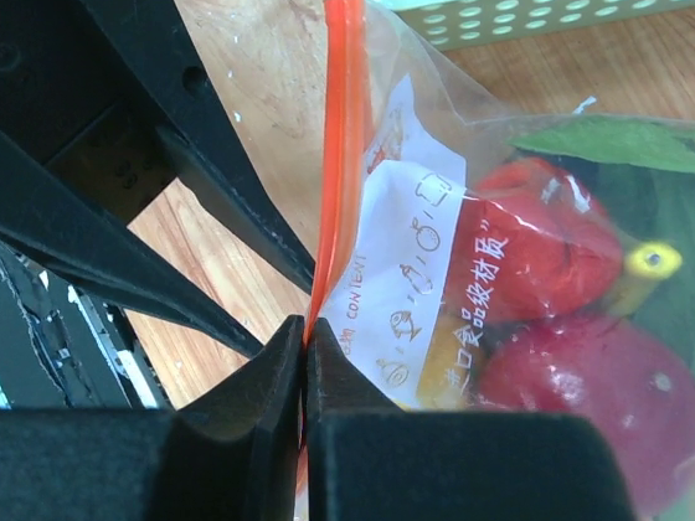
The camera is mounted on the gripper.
| depth at pixel (9, 346) | 345 millimetres. |
| pixel (101, 89) camera depth | 133 millimetres. |
| pixel (322, 101) → pixel (9, 346) length | 291 millimetres. |
| pixel (322, 101) distance to camera | 280 millimetres. |
